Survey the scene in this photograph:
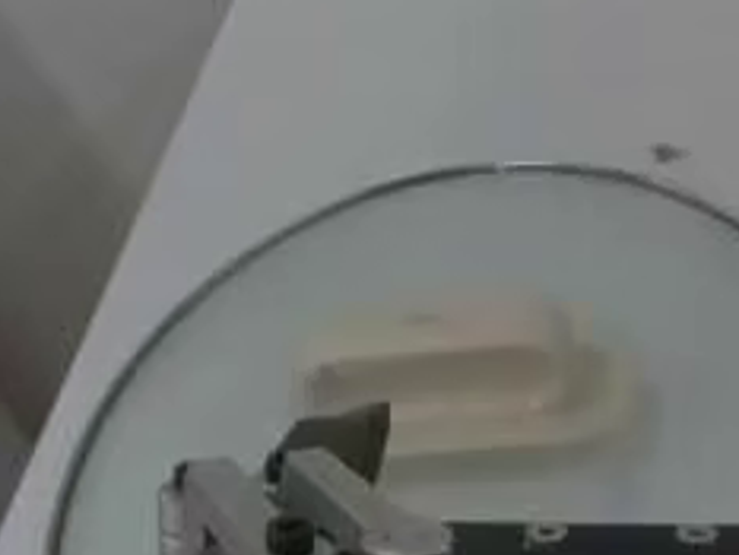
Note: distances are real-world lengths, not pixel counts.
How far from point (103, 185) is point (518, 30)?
433 mm

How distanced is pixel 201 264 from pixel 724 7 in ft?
0.945

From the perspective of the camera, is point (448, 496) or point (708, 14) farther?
point (708, 14)

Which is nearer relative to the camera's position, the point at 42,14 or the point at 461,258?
the point at 461,258

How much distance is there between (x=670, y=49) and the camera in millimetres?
498

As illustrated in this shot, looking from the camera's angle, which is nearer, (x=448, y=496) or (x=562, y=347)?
(x=562, y=347)

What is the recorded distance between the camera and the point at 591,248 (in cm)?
41.6

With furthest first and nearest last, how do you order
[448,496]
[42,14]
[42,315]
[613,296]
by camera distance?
[42,315] → [42,14] → [613,296] → [448,496]

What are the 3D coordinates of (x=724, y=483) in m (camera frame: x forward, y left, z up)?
(0.332, -0.116, -0.067)

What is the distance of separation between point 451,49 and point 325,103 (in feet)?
0.237

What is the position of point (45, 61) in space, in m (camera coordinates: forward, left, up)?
(0.778, 0.226, 0.155)

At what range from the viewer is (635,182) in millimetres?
436

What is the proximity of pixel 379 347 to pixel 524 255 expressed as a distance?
0.374ft

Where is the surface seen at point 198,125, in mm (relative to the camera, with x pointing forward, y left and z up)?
(546, 84, 78)

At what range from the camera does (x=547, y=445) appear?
1.179 ft

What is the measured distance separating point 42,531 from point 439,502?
0.139 m

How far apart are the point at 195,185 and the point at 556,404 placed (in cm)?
24.7

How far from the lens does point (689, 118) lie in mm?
460

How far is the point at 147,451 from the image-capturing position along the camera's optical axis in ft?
1.317

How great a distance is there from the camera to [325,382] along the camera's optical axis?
33.9cm

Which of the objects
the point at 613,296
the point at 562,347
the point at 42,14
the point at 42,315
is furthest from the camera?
the point at 42,315

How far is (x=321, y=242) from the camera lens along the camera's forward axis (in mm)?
454

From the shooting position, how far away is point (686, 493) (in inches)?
13.13
